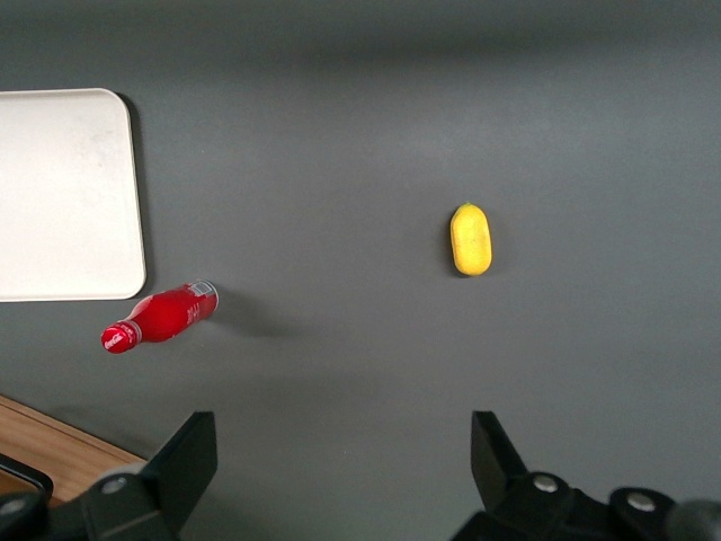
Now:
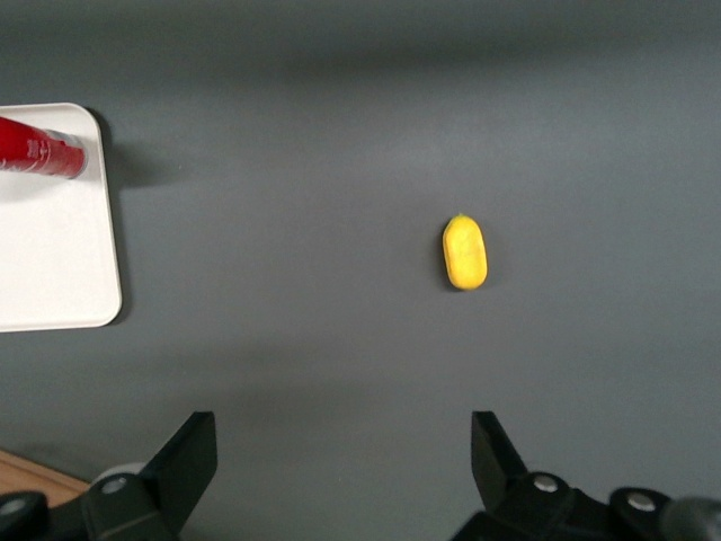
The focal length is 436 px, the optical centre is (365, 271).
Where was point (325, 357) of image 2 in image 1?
[334, 336]
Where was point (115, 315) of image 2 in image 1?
[139, 289]
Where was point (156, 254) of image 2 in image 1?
[178, 232]
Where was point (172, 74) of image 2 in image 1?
[197, 62]
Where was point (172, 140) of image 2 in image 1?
[196, 125]
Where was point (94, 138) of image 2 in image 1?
[123, 121]
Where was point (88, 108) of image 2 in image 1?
[118, 93]
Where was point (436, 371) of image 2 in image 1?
[440, 353]
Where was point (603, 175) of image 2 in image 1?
[610, 168]
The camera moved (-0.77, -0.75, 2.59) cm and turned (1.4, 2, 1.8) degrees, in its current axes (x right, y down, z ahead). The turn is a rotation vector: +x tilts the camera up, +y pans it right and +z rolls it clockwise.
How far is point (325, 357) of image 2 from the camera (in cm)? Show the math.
Match in image 1: (334, 336)
Lens distortion: small
With the camera's turn undone = (334, 336) rotated by (-1.4, -2, -1.8) degrees = (321, 348)
Shift in y = 348 − 357 = -9 px, too small to triangulate
Depth by eye ≈ 55.2 cm
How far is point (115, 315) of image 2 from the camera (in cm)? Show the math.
Match in image 1: (139, 289)
Lens distortion: small
With the camera's turn undone = (139, 289) rotated by (-1.4, -2, -1.8) degrees = (120, 308)
Shift in y = 308 − 315 = -7 px, too small to triangulate
Depth by eye ≈ 54.3 cm
